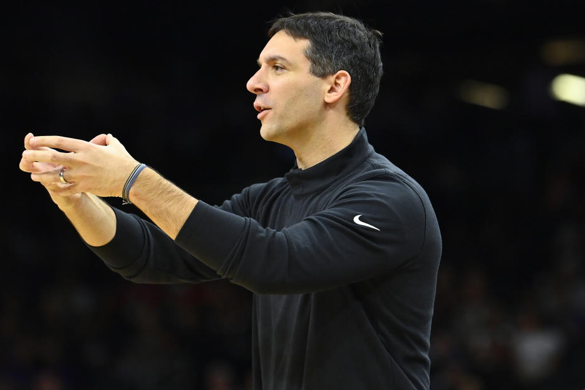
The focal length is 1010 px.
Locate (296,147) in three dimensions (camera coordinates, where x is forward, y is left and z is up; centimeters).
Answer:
(304, -1, 14)

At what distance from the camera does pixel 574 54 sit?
15.0m

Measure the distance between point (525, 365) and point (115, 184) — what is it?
7774 millimetres

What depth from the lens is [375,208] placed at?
2.68 metres

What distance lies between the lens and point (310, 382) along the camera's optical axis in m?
2.77

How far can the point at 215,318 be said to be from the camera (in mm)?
11019

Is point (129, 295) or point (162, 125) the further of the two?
point (162, 125)

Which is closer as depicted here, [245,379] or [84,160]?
[84,160]

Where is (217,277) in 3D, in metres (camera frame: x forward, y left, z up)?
(3.14, 0.23, -0.26)

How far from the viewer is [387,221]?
267 centimetres

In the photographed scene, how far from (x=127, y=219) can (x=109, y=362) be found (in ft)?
26.6

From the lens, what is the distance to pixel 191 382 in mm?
10216

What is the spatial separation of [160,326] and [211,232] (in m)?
8.68

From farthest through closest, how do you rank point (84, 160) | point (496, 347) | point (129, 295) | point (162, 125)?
point (162, 125) → point (129, 295) → point (496, 347) → point (84, 160)

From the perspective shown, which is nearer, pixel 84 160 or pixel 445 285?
pixel 84 160

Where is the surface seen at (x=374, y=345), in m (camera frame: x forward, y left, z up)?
(2.75, -0.22, -0.41)

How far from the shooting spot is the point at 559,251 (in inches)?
428

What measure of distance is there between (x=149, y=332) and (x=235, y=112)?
5.32m

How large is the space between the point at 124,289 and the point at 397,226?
9584mm

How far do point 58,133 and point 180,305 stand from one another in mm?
3114

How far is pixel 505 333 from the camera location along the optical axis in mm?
9935

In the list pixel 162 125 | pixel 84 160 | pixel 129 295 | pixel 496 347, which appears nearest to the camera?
pixel 84 160

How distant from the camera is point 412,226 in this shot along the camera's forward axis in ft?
8.98
